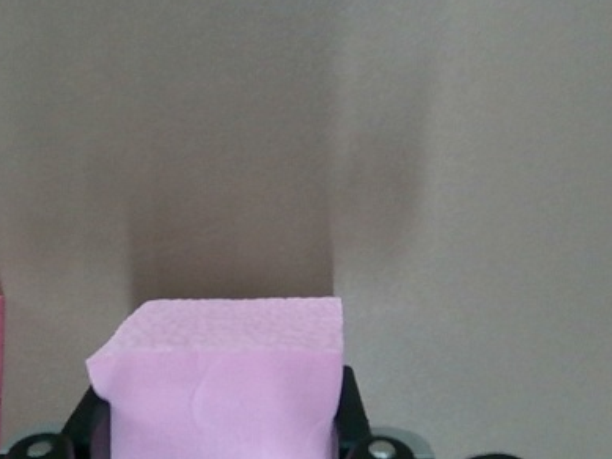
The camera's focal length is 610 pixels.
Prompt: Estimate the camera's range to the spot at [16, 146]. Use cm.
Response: It's roughly 19.0 cm from the lens.

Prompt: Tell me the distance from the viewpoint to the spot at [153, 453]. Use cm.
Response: Somewhere near 14.0 cm.

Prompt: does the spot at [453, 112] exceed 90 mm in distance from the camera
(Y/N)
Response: Y

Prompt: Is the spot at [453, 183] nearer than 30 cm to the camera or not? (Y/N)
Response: Y

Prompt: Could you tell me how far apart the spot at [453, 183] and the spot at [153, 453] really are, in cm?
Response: Roughly 12.1 cm.

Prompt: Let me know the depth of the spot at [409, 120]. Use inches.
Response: Estimated at 7.7 in.

